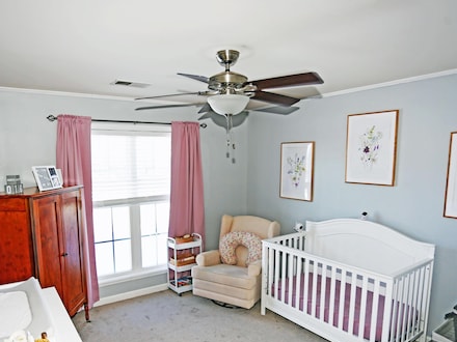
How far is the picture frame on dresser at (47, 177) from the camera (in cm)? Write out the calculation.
Edge pixels: (34, 178), (62, 178)
True span ~ 25.0 cm
Apparent span = 62 - 34 = 28 px
Focal length ~ 330 px
Distance from the camera = focal length * true span / apparent span = 330 * 25.0 / 28 = 294.6 cm
